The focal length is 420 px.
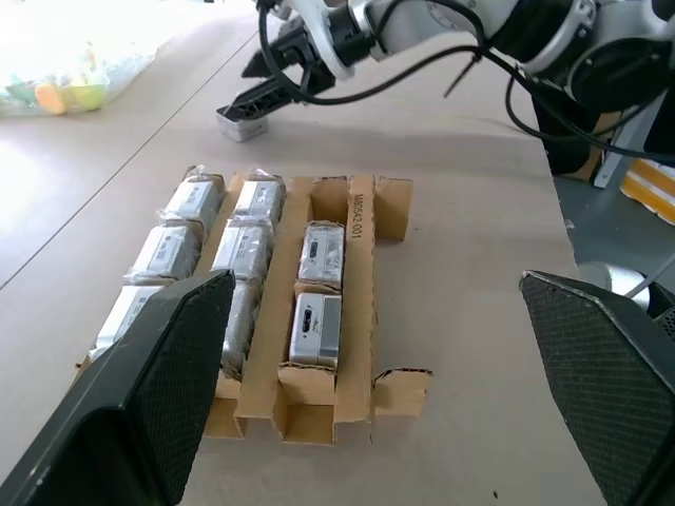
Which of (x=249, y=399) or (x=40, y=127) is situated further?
(x=40, y=127)

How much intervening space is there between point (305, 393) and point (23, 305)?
7.91 inches

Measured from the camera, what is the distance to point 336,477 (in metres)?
0.19

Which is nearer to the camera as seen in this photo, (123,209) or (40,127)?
(123,209)

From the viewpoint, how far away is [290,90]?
34.6 centimetres

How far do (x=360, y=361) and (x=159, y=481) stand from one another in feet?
0.45

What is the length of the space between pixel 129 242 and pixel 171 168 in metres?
0.09

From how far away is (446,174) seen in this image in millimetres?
350

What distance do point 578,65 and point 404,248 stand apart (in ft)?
0.60

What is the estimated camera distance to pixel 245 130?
39.1 centimetres

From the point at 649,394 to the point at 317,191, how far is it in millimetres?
241

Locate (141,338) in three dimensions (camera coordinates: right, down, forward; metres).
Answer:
(-0.031, 0.014, 0.067)

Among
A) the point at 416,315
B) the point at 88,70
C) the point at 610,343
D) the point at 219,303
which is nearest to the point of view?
the point at 610,343

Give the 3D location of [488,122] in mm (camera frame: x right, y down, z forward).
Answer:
(147, -128, 404)

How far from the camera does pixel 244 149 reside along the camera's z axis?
0.39 meters

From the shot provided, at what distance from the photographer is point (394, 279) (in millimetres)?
275

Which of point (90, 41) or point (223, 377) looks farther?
point (90, 41)

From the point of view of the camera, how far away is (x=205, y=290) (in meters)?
0.08

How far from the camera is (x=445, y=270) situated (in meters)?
0.28

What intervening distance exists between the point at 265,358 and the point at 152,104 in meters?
0.37

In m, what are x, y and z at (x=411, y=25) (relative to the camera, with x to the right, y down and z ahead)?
(0.057, -0.174, 0.315)

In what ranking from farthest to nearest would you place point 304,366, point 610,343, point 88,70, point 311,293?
point 88,70 → point 311,293 → point 304,366 → point 610,343

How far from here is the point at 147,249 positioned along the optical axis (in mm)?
235
